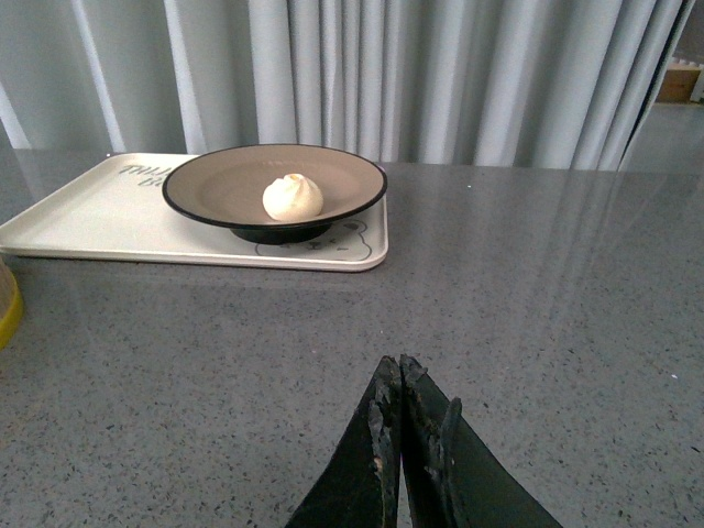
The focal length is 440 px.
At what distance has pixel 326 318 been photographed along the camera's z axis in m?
0.344

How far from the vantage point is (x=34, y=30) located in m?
0.600

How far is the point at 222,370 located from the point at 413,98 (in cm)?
50.5

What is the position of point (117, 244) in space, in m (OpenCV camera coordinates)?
(-0.231, -0.024, 0.427)

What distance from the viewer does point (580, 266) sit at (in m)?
0.425

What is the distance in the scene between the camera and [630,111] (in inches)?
24.26

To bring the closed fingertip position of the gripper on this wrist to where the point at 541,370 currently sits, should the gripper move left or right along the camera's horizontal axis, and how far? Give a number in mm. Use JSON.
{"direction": "right", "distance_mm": 123}

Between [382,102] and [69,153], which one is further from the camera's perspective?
[69,153]

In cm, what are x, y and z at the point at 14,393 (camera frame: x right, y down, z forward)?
(-21.2, 7.8, 27.3)

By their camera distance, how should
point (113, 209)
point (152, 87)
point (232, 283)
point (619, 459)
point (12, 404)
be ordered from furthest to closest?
1. point (152, 87)
2. point (113, 209)
3. point (232, 283)
4. point (12, 404)
5. point (619, 459)

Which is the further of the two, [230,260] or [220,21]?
[220,21]

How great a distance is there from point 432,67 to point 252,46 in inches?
9.86

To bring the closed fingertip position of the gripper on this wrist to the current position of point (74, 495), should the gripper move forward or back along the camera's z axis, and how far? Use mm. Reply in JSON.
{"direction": "forward", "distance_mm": 116}

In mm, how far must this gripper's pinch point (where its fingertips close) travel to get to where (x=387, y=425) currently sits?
26

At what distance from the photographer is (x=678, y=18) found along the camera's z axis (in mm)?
540

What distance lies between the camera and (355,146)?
67.2 centimetres

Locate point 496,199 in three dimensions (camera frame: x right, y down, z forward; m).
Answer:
(0.187, -0.091, 0.567)

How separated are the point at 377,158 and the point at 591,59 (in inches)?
12.51

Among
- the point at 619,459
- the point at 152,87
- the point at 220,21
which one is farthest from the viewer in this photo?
the point at 152,87

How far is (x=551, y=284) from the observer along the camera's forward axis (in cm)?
39.6

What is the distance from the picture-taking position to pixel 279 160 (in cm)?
54.6

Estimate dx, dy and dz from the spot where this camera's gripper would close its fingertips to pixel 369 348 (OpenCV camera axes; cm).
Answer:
(0.4, 3.4, 21.6)

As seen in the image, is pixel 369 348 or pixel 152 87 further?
pixel 152 87

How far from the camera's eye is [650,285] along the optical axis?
0.398 metres

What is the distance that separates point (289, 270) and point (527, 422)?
0.768ft

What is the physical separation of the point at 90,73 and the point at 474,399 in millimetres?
672

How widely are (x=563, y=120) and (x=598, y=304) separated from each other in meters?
0.384
